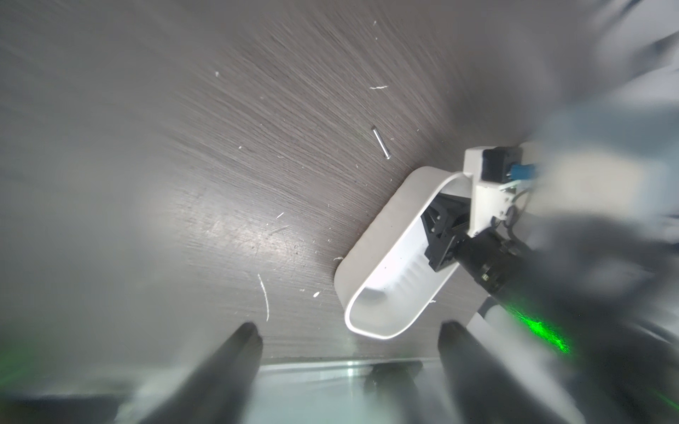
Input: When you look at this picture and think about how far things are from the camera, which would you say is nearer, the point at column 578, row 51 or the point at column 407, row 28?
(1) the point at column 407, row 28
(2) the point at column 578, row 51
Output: 1
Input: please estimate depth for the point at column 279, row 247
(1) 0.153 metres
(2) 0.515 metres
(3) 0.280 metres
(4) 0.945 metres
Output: 3
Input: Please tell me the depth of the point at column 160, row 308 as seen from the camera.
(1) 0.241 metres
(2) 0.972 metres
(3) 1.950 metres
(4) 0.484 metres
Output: 1
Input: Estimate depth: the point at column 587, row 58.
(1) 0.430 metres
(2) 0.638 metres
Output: 1
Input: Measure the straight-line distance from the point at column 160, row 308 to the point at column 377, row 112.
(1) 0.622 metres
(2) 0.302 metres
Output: 2
